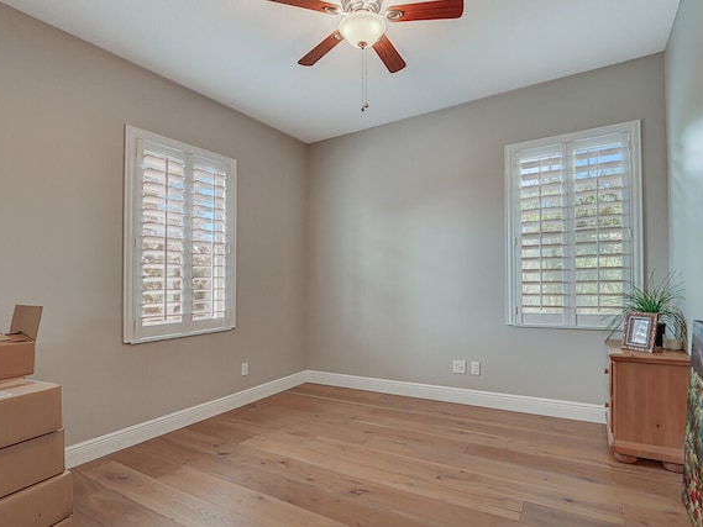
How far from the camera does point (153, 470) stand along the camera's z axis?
100 inches

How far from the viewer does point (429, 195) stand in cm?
399

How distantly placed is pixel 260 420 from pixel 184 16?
3025 mm

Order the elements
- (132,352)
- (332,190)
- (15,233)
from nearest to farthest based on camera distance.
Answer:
(15,233) → (132,352) → (332,190)

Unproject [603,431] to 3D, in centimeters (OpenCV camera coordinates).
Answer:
(190, 126, 300)

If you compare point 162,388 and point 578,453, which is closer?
point 578,453

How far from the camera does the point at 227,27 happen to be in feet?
8.64

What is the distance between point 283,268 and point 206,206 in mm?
1182

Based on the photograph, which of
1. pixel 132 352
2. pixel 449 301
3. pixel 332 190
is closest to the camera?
pixel 132 352

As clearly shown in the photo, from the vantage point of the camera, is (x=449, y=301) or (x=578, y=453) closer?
(x=578, y=453)

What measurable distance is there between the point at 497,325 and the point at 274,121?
296cm

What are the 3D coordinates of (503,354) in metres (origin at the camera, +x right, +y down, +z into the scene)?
(1.35, 0.81, 3.56)

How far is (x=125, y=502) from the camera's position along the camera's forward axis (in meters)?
2.18

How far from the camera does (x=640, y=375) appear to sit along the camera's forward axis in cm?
242

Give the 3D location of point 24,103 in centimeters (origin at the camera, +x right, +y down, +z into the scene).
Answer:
(-198, -97, 248)

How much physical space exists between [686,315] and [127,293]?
378 cm

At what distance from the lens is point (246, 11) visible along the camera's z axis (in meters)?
2.48

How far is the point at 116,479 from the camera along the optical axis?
8.02 feet

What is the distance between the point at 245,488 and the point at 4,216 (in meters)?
2.10

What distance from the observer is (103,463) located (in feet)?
8.74

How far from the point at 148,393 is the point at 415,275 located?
100 inches

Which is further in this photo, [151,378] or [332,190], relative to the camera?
[332,190]

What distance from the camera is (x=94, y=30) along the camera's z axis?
265 centimetres
